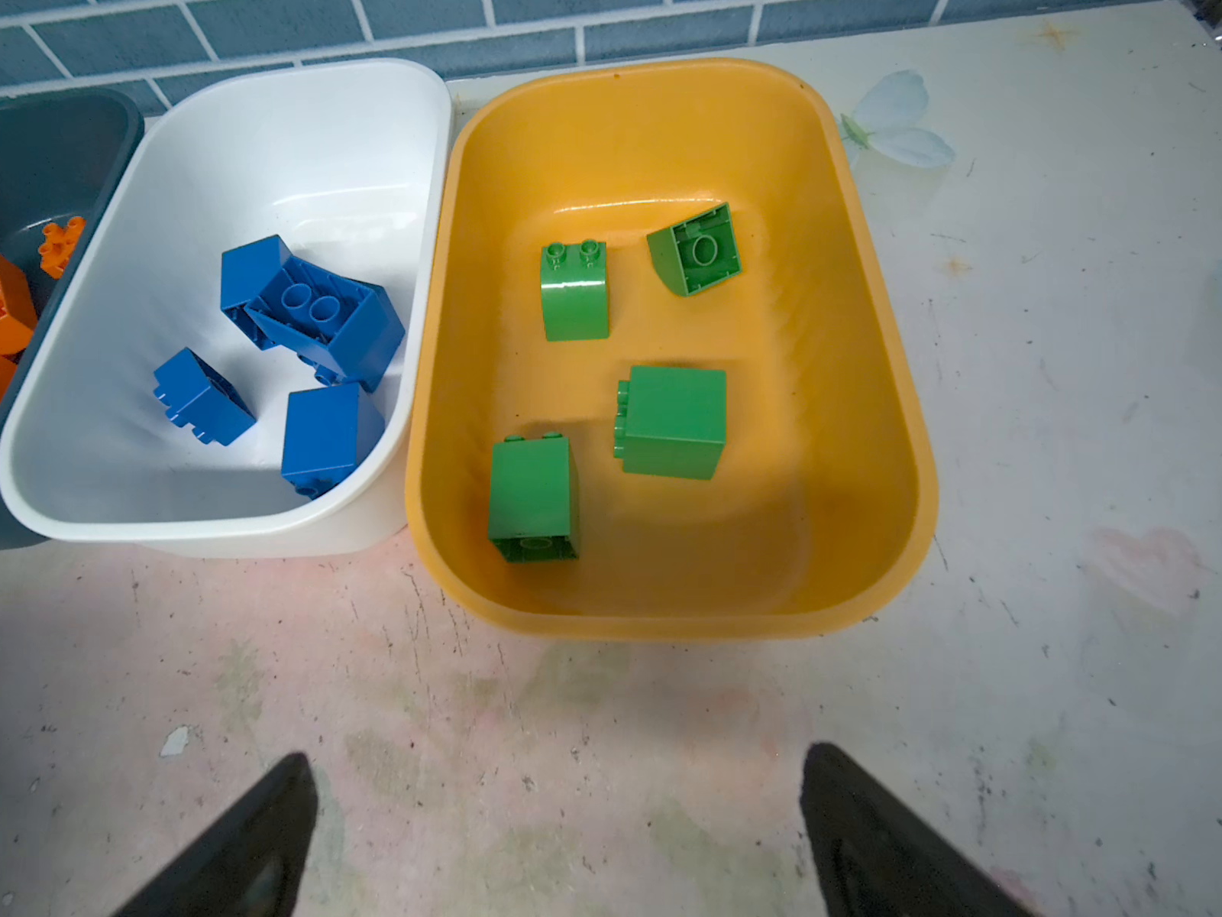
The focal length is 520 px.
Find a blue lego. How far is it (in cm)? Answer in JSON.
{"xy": [201, 399], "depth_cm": 23.9}
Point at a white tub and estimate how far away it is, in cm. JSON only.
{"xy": [308, 154], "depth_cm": 30.6}
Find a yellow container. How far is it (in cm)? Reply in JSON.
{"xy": [781, 549], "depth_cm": 21.4}
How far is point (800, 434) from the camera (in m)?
0.23
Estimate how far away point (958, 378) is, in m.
0.24
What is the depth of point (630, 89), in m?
0.25
